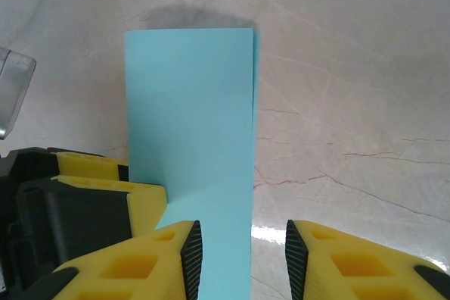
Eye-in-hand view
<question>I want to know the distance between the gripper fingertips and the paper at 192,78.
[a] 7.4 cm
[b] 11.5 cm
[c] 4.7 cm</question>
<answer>b</answer>
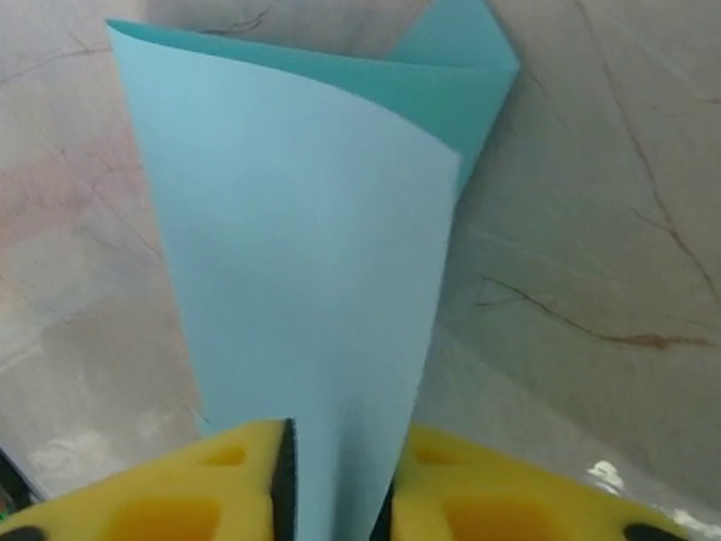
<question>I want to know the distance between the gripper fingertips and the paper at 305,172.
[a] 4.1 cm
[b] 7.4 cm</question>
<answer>a</answer>
